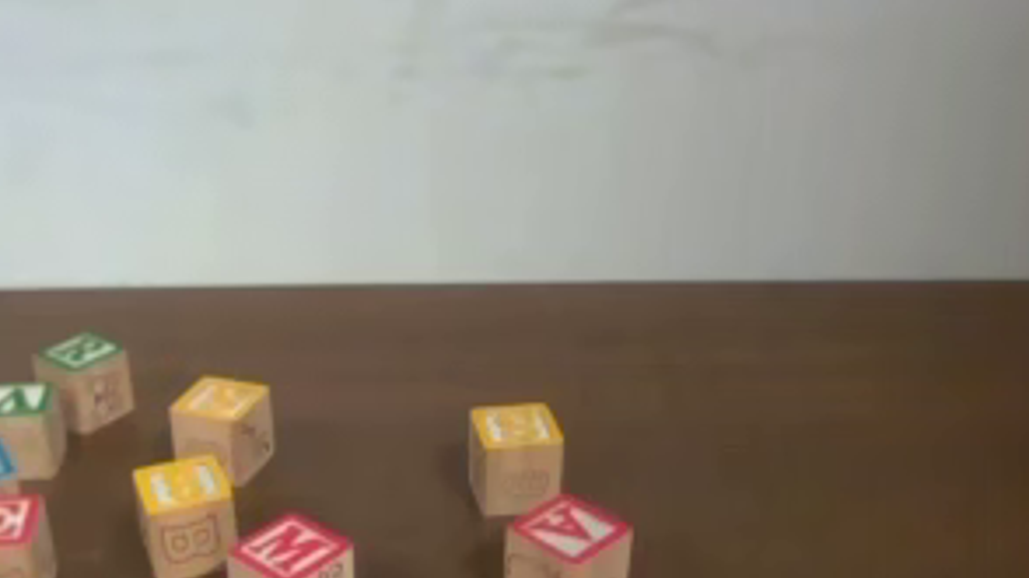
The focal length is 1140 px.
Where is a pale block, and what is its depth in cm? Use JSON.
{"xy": [565, 541], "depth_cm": 36.5}
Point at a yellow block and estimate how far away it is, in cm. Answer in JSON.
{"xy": [183, 481], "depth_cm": 40.2}
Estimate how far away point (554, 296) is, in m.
0.608
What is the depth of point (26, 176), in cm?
60.5
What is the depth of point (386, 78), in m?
0.573
